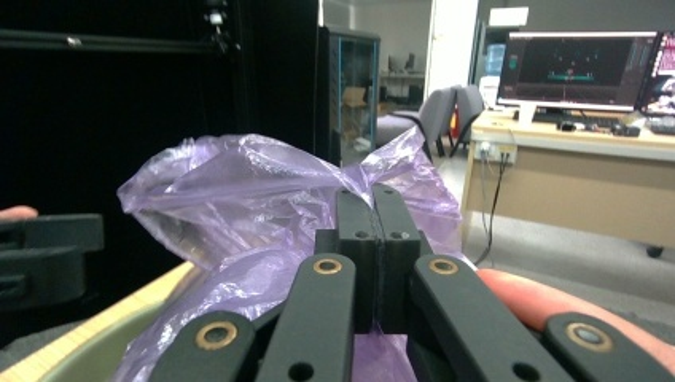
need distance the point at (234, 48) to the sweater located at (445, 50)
I can't find the sweater in this picture.
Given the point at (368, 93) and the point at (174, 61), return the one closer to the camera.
Closer: the point at (174, 61)
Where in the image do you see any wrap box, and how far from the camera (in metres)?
I can't tell, because I don't see any wrap box.
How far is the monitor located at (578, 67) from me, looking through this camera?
It's 1.61 metres away.
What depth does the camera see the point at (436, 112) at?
About 3.37 metres from the camera.
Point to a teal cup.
I can't find the teal cup in this picture.
